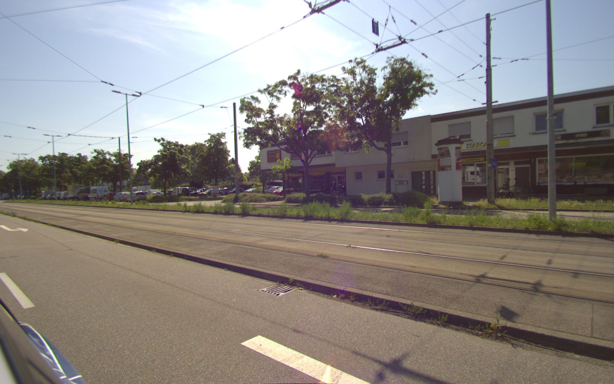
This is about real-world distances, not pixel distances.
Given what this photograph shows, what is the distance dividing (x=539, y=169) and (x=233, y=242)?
82.5 feet

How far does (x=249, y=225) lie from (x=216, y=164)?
36.5m

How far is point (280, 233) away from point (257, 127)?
19392 mm

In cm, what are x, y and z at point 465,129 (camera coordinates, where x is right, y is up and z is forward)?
(1311, 483, 2565)

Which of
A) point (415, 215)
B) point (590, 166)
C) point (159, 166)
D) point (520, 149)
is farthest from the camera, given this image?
point (159, 166)

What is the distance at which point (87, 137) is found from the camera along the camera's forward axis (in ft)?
76.5

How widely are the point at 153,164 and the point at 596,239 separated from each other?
168 ft

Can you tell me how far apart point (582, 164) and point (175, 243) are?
27.1m

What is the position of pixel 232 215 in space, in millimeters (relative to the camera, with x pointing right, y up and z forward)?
(-3817, -1291, 17333)

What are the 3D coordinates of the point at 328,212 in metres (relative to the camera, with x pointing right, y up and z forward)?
(1.10, -0.90, 13.28)

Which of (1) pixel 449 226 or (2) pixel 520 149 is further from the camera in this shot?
(2) pixel 520 149

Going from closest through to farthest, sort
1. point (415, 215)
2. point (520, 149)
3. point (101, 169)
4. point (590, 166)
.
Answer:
point (415, 215)
point (520, 149)
point (590, 166)
point (101, 169)

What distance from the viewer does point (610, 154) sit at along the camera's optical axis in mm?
21548

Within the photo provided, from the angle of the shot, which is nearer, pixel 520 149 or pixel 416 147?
pixel 520 149

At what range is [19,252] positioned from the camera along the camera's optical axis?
336 inches

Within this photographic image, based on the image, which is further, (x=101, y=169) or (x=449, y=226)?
(x=101, y=169)

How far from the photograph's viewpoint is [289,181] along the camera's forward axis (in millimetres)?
41344

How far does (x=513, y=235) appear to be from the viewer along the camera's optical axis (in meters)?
8.31

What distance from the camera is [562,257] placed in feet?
19.6

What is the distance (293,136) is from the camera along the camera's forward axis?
29.9m

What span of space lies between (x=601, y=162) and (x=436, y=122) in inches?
511

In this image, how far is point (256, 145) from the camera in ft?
97.7

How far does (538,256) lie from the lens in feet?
19.7
